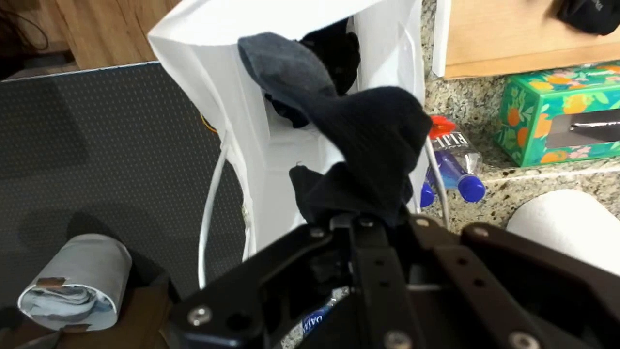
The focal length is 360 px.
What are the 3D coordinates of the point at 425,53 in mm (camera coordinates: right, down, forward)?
(168, -182, 530)

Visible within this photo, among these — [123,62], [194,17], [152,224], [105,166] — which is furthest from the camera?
[152,224]

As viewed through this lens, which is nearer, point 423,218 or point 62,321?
point 423,218

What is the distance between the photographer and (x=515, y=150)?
553mm

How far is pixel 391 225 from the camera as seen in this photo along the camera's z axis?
0.438 ft

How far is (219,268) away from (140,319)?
1.399ft

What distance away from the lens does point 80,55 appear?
1313 millimetres

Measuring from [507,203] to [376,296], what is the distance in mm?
550

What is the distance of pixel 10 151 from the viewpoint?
1.477 m

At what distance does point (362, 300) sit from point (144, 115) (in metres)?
1.522

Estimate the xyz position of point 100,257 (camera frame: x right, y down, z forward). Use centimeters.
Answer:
(-97.3, 37.7, 163.5)

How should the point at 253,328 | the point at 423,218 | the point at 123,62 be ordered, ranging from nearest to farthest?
the point at 253,328, the point at 423,218, the point at 123,62

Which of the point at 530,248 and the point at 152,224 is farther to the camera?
the point at 152,224

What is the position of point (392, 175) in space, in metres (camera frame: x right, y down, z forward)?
(0.030, 0.000, 0.135)

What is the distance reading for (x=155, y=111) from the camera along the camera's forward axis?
140.9 centimetres

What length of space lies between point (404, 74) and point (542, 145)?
40.5 cm

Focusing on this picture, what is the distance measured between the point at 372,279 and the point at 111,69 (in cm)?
150.5

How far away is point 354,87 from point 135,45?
1097 mm

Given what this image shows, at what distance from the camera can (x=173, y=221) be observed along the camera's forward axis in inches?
66.91

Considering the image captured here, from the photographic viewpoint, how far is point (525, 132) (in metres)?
0.520

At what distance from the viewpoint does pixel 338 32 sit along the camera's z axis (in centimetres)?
48.4

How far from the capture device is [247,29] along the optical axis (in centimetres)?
20.1

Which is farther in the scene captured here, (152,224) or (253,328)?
(152,224)
